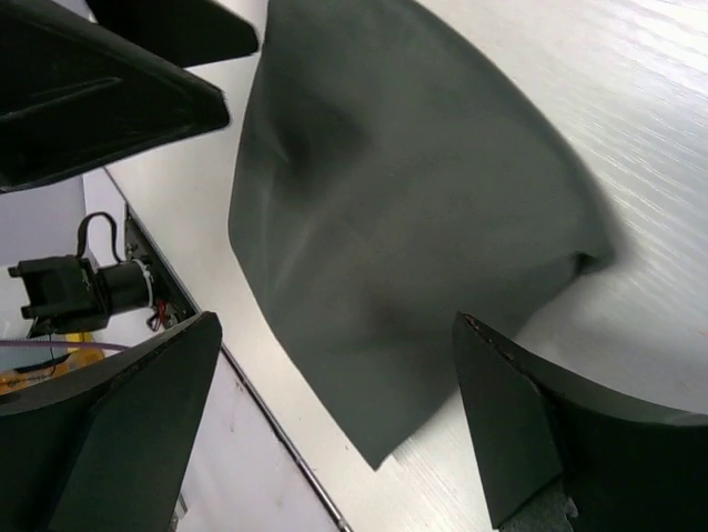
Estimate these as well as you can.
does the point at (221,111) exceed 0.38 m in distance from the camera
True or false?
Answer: false
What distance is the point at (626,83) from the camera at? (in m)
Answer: 0.154 m
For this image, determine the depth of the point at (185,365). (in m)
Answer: 0.118 m
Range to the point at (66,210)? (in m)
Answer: 0.752 m
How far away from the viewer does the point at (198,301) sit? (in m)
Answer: 0.491 m
